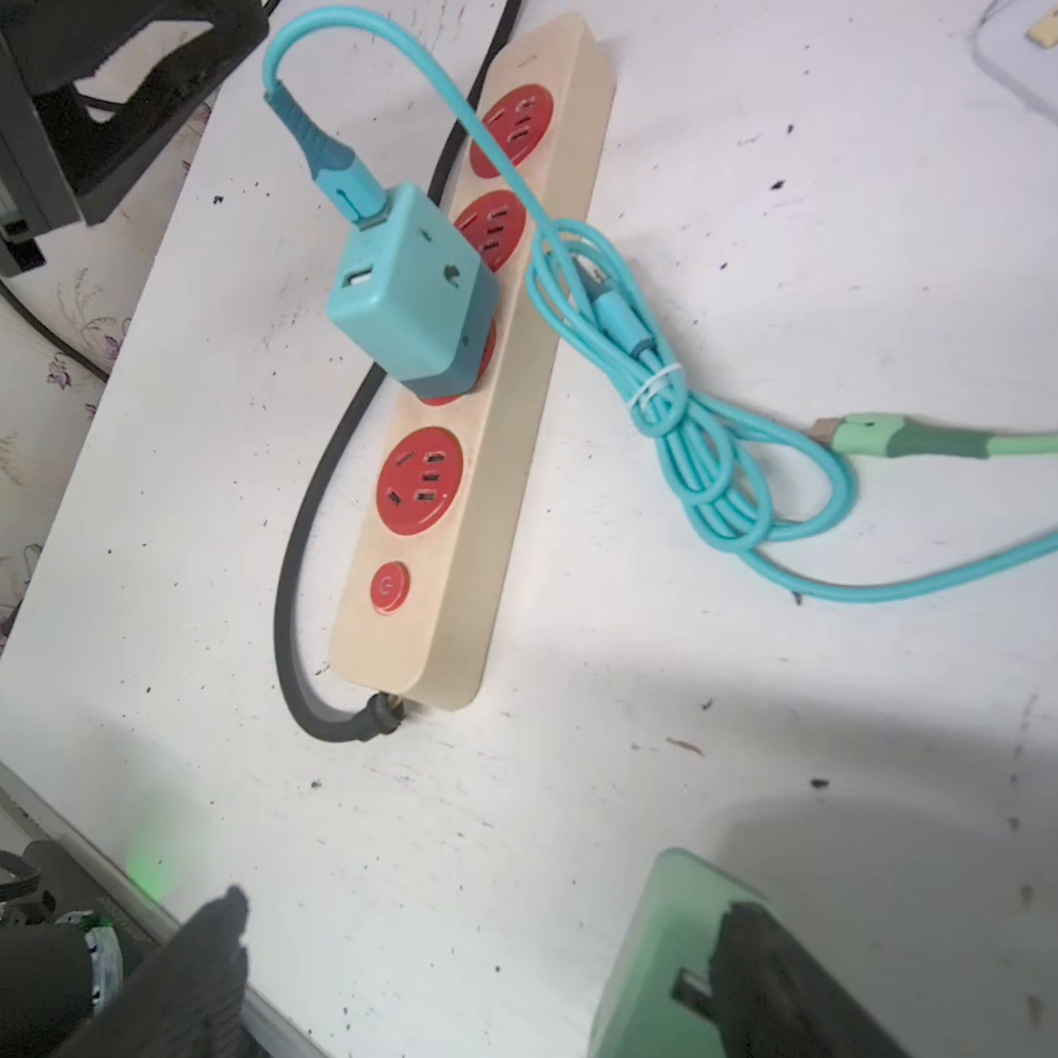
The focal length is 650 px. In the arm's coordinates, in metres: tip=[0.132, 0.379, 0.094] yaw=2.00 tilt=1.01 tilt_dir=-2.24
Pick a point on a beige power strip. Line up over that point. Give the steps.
Beige power strip: pixel (418, 607)
Going straight down, the gripper lands at: (681, 903)
Error right in the picture ~ -0.064 m
Error up in the picture ~ 0.077 m
Picture right, in the arm's axes = (cos(yaw), sin(yaw)) = (cos(2.00), sin(2.00)) = (-0.416, 0.909)
Picture up, in the arm's axes = (-sin(yaw), cos(yaw)) = (-0.909, -0.416)
Move = error right * picture right + error up * picture up = -0.064 * (-0.416, 0.909) + 0.077 * (-0.909, -0.416) = (-0.043, -0.090) m
Target = tip + move = (0.132, 0.379) + (-0.043, -0.090) = (0.089, 0.289) m
Length of the move = sqrt((-0.043)**2 + (-0.090)**2) = 0.100 m
Already lined up (within 0.02 m)? 0.100 >= 0.02, so no
